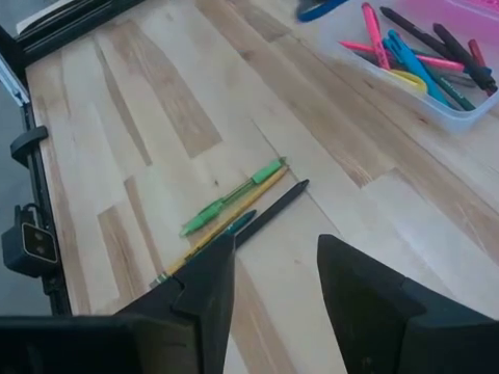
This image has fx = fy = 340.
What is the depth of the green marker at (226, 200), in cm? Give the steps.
Actual size ~ 13.9 cm
Edges: (181, 234), (283, 158)
Size in pixels = sqrt((283 - 181)**2 + (234 - 158)**2) = 127 px
Depth = focal length * actual size / size in pixels = 340 * 13.9 / 127 = 37.2 cm
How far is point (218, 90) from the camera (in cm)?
46.2
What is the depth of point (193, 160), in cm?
41.2
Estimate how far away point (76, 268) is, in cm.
37.8
